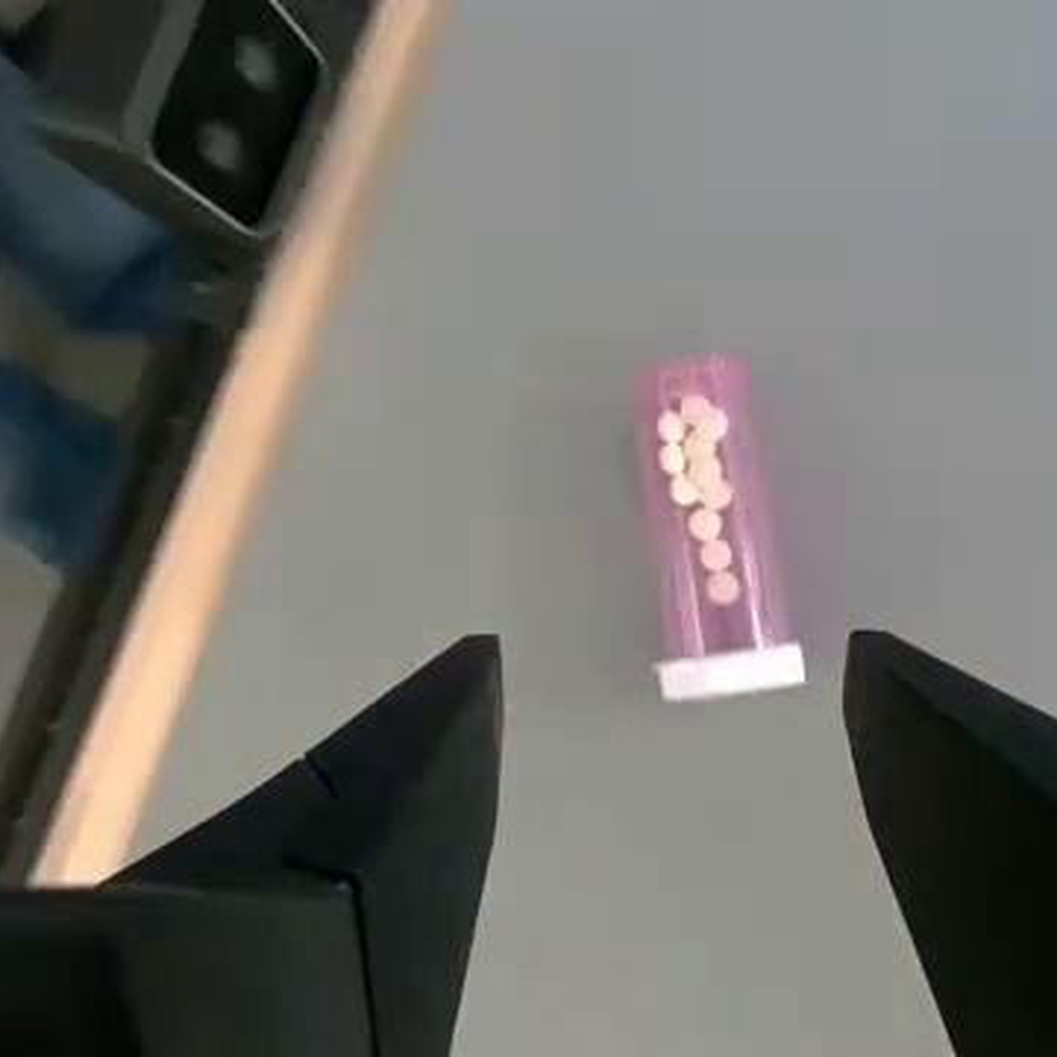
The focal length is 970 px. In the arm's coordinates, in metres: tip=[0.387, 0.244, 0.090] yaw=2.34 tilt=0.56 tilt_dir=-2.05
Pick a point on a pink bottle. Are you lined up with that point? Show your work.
Pink bottle: pixel (732, 650)
Where the gripper would land: (741, 687)
Gap right in the picture: about -0.002 m
Gap up in the picture: about 0.008 m
Picture right, in the arm's axes = (cos(yaw), sin(yaw)) = (cos(2.34), sin(2.34)) = (-0.696, 0.718)
Picture up, in the arm's axes = (-sin(yaw), cos(yaw)) = (-0.718, -0.696)
Move = gap right * picture right + gap up * picture up = -0.002 * (-0.696, 0.718) + 0.008 * (-0.718, -0.696) = (-0.004, -0.007) m
Target = tip + move = (0.387, 0.244) + (-0.004, -0.007) = (0.383, 0.237) m
Length of the move = sqrt((-0.004)^2 + (-0.007)^2) = 0.008 m
Lined up (within 0.02 m)? 0.008 < 0.02, so yes
